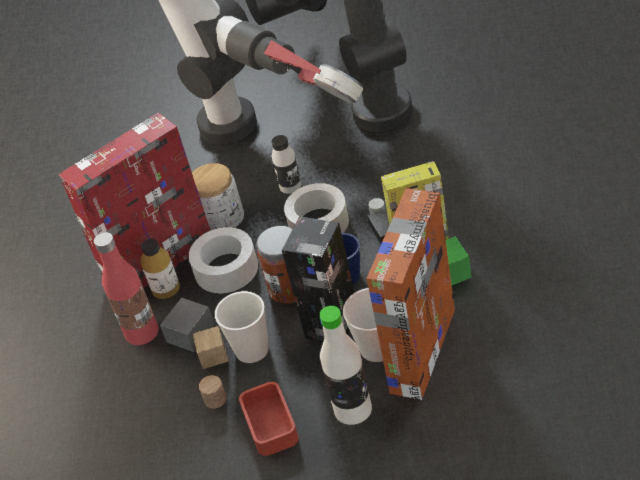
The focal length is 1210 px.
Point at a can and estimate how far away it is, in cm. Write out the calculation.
Position in the image: (338, 83)
Edge pixels: (320, 74), (359, 95)
Span in the image = sqrt((359 - 320)^2 + (95 - 74)^2) = 44 px
Actual span ≈ 7.6 cm
Distance from the camera = focal length * actual span / span in the image = 1210 * 7.6 / 44 = 209.0 cm
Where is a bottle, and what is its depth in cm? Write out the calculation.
Position in the image: (343, 370)
Edge pixels: (323, 369), (361, 360)
Span in the image = sqrt((361 - 323)^2 + (369 - 360)^2) = 39 px
Actual span ≈ 6.0 cm
Distance from the camera = focal length * actual span / span in the image = 1210 * 6.0 / 39 = 186.2 cm
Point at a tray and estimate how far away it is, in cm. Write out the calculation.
Position in the image: (268, 418)
Edge pixels: (249, 425), (288, 411)
Span in the image = sqrt((288 - 249)^2 + (425 - 411)^2) = 41 px
Actual span ≈ 6.6 cm
Distance from the camera = focal length * actual span / span in the image = 1210 * 6.6 / 41 = 194.8 cm
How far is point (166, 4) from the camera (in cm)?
223.3
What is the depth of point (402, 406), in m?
1.894
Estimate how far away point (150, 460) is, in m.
1.901
